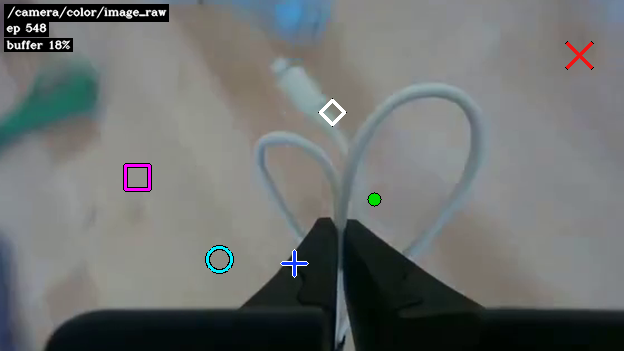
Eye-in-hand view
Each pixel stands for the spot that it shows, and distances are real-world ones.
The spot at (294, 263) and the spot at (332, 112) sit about 16.8 cm from each other.
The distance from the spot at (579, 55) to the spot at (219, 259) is 24.5 cm.
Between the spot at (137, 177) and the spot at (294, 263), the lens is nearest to the spot at (294, 263).
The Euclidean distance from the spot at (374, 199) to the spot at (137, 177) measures 16.0 cm.
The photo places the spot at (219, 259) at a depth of 22.2 cm.
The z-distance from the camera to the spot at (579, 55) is 21.4 cm.
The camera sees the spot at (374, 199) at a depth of 21.5 cm.
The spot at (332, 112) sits 23.3 cm from the camera.
